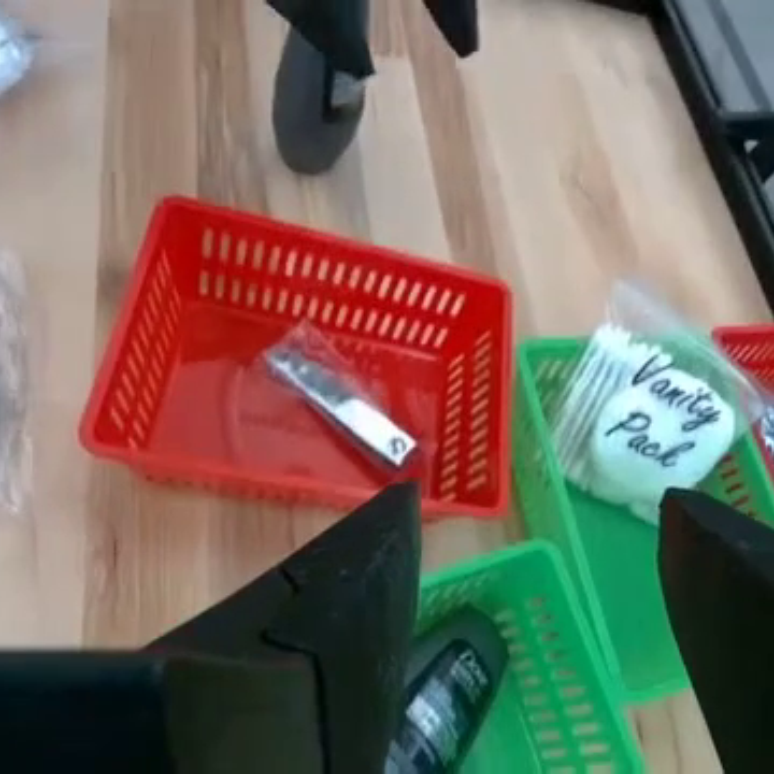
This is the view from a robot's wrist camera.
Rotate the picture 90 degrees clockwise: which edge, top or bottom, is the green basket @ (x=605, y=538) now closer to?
Bottom.
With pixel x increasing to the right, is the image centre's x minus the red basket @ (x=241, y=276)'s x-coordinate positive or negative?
Positive.
